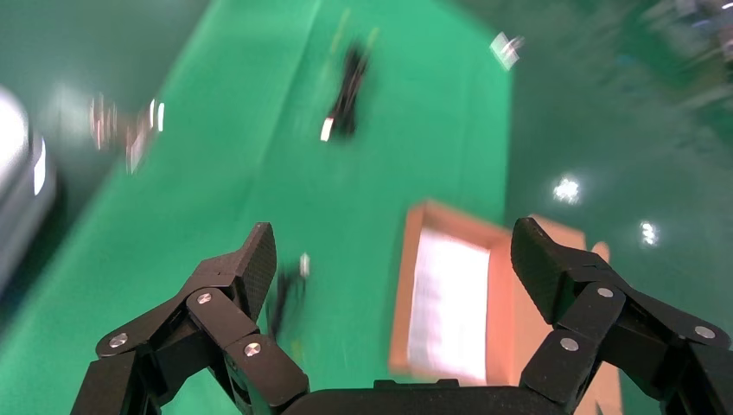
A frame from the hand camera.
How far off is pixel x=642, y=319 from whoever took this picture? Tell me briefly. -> The camera is 0.095 meters from pixel x=642, y=319.
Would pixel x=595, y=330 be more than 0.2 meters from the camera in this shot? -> no
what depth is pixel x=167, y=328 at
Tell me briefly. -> 0.094 meters from the camera.
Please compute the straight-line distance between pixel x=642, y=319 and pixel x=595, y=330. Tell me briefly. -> Approximately 0.023 meters.
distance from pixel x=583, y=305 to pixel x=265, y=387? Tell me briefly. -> It's about 0.076 meters.
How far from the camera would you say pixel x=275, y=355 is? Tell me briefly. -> That's 0.080 meters.
